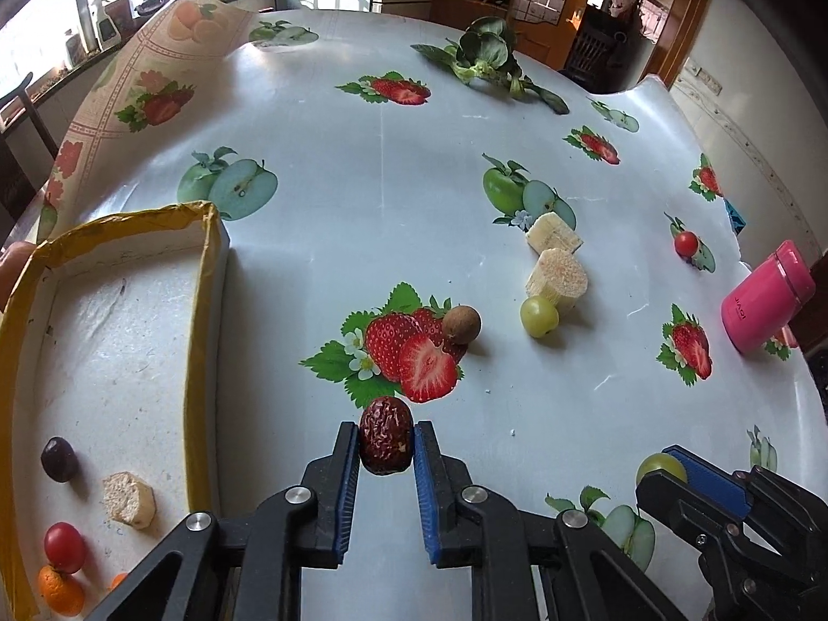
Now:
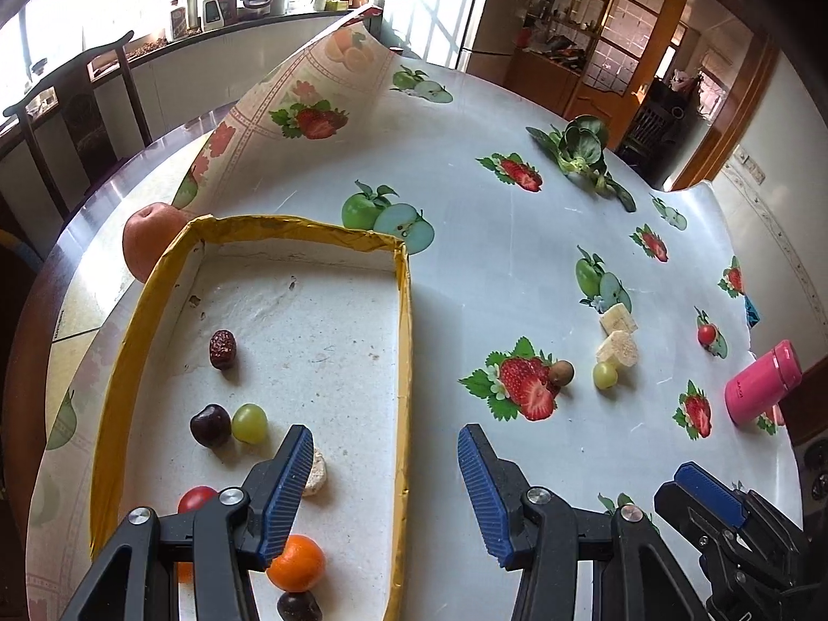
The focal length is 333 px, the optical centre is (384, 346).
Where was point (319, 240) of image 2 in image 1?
[139, 230]
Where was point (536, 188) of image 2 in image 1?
[420, 101]
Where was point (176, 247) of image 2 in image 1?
[21, 283]
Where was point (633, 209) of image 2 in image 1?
[564, 111]
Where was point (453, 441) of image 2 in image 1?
[294, 452]
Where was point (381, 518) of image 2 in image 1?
hidden
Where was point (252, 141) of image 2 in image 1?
[101, 148]
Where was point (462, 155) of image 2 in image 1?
[318, 87]
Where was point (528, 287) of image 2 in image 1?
[409, 216]
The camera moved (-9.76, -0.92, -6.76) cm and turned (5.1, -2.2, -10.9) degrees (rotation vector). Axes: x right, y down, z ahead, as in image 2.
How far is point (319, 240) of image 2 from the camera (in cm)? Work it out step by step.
In image 1: (139, 230)
Lens distortion: too large to triangulate
Depth ~ 25.8 cm
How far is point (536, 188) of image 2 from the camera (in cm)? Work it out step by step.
In image 1: (420, 101)
Lens distortion: too large to triangulate
Depth ~ 34.3 cm
